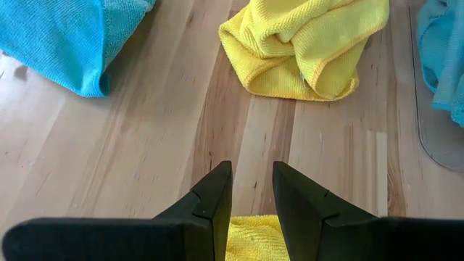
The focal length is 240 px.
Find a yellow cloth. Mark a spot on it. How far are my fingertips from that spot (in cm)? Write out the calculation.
Where the fingertips would meet: pixel (255, 174), depth ≈ 11.0 cm
Yellow cloth: pixel (287, 37), depth ≈ 20.7 cm
Ahead = object depth - fingertip depth = 20.7 - 11.0 = 9.7 cm
Right of the fingertips ≈ 3.8 cm
Down from the fingertips ≈ -10.4 cm
Straight-line distance = √(ahead² + right² + down²) = √(9.7² + 3.8² + (-10.4)²) = 14.7 cm
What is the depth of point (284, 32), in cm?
20.2
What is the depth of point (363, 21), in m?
0.219
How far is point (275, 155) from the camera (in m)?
0.211
